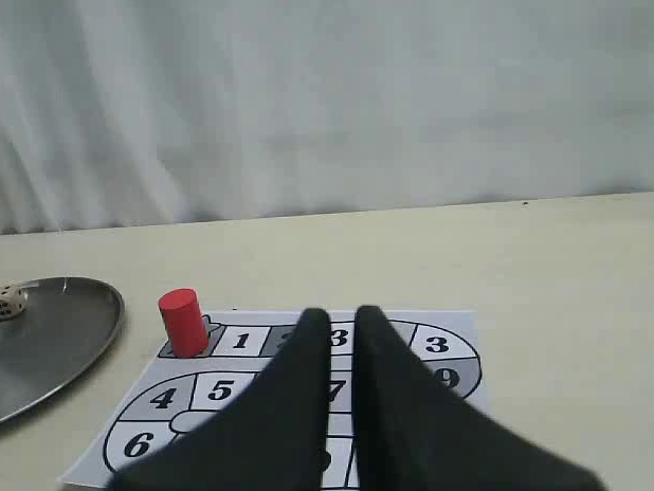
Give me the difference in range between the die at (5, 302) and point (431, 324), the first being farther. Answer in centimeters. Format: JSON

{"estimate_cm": 10}

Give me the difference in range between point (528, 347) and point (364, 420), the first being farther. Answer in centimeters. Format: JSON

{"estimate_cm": 34}

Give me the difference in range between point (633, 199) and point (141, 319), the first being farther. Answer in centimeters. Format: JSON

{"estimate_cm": 10}

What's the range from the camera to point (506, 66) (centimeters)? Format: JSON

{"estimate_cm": 62}

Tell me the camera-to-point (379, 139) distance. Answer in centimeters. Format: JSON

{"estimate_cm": 69}

